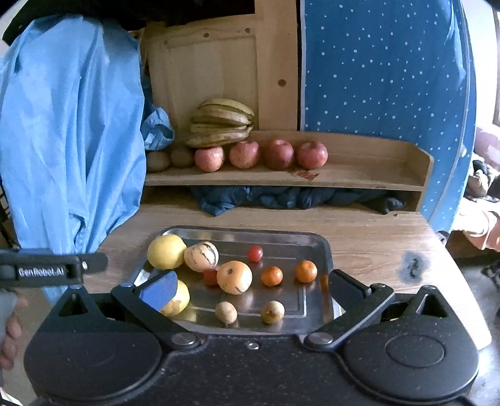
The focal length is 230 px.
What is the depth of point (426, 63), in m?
0.334
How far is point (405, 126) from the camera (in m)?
0.451
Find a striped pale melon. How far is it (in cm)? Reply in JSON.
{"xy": [201, 256], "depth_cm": 32.2}
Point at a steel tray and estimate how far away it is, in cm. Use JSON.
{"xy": [322, 247], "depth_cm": 37.0}
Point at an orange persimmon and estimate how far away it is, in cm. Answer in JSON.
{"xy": [234, 277], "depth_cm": 29.3}
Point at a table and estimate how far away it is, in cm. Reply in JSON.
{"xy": [391, 240], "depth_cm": 38.4}
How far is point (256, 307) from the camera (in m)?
0.294
